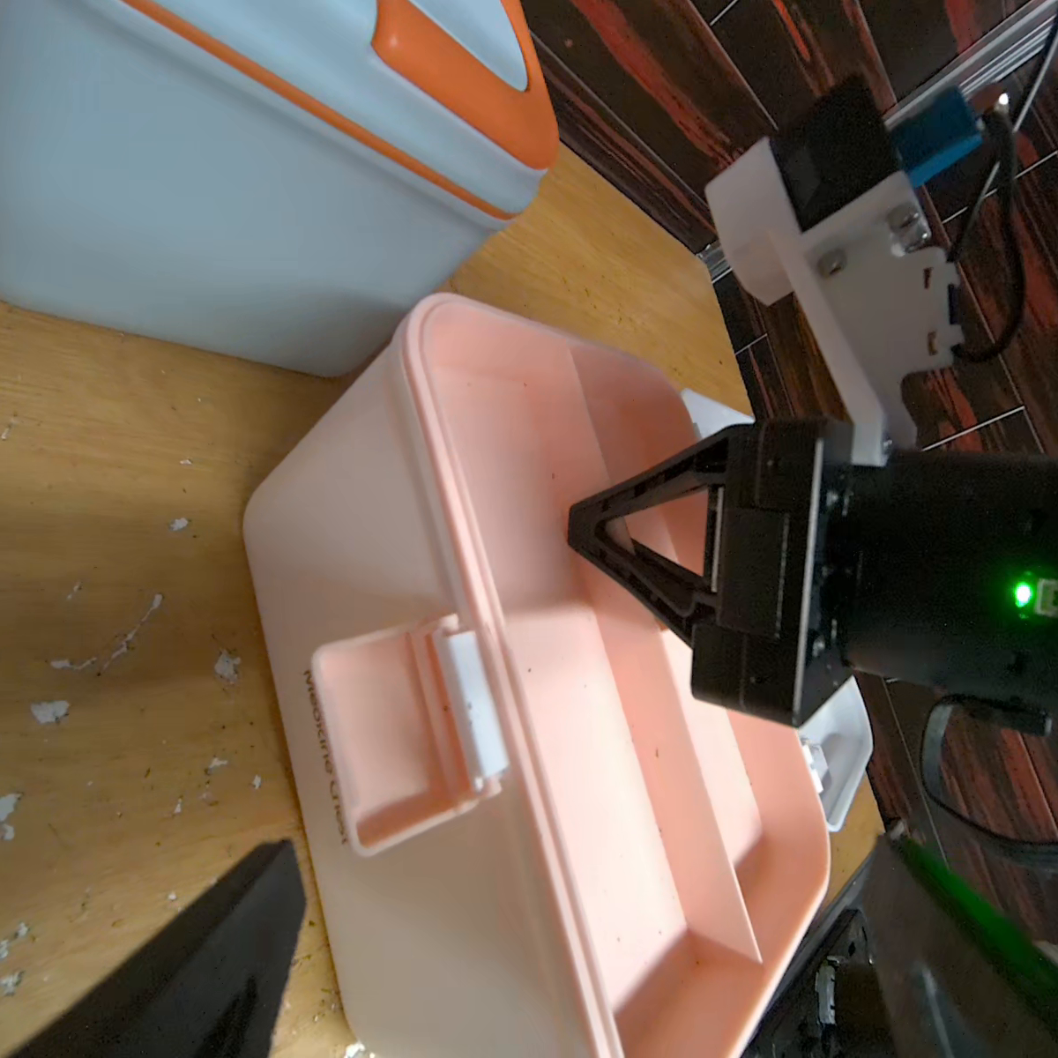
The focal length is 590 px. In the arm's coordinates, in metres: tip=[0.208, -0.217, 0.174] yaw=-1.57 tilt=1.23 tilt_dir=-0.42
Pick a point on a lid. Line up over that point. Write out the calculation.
Lid: at (420, 78)
Going straight down, the gripper lands at: (182, 908)
Gap right in the picture ≈ -0.052 m, after correcting for the viewing angle (in raw pixels, the point is right of the landing spot)
Gap up in the picture ≈ 0.185 m
Picture right, in the arm's axes = (cos(yaw), sin(yaw)) = (cos(-1.57), sin(-1.57)) = (0.001, -1.000)
Picture up, in the arm's axes = (-sin(yaw), cos(yaw)) = (1.000, 0.001)
Move = gap right · picture right + gap up · picture up = -0.052 · (0.001, -1.000) + 0.185 · (1.000, 0.001) = (0.185, 0.052) m
New position = tip + move = (0.208, -0.217) + (0.185, 0.052) = (0.393, -0.165) m
Length of the move = √(0.185² + 0.052²) = 0.192 m
Already lined up (within 0.02 m)? 0.192 ≥ 0.02, so no
